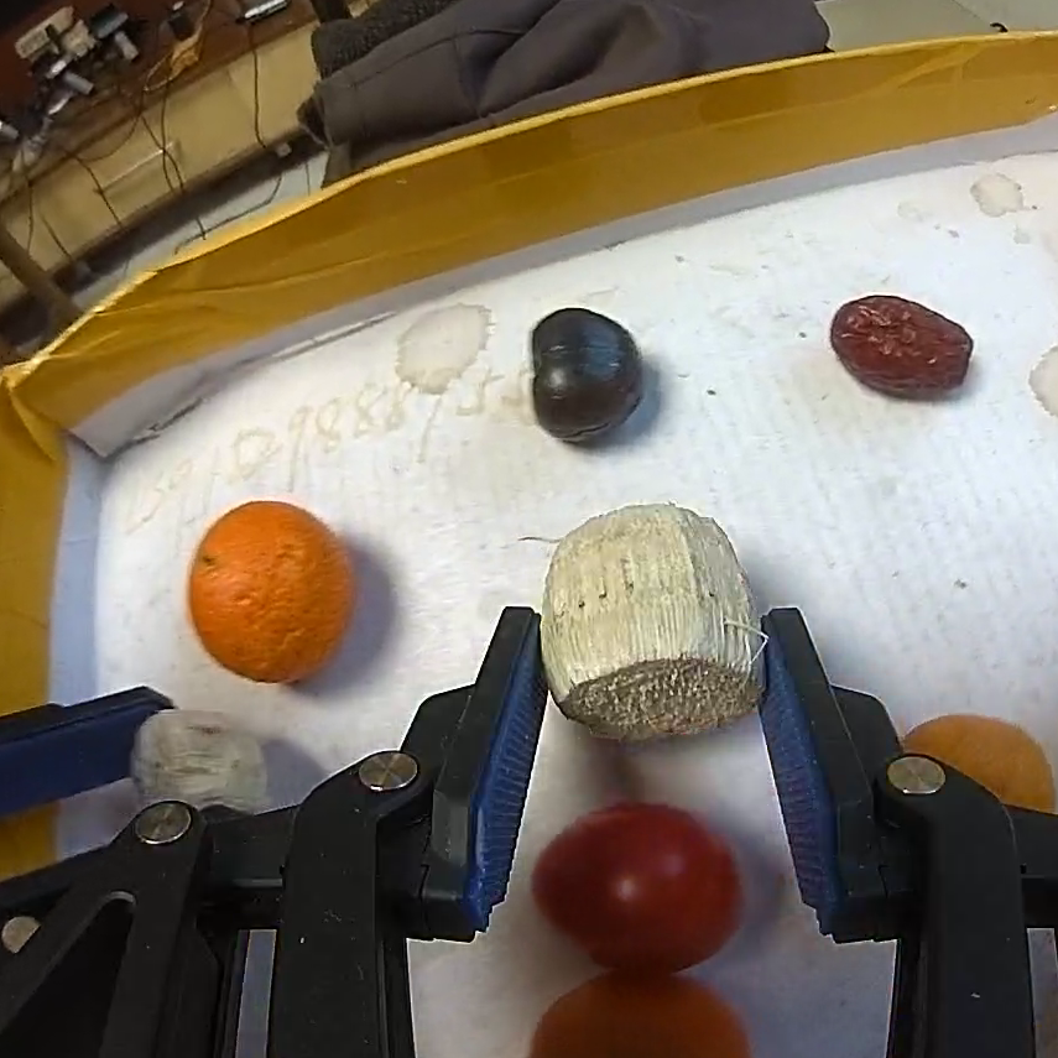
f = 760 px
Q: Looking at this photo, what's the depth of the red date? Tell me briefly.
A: The depth of the red date is 14.4 cm.
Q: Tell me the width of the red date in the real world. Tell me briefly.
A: The red date measures 2.0 cm across.
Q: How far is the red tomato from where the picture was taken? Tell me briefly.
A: In camera coordinates, the red tomato has a depth of 9.3 cm.
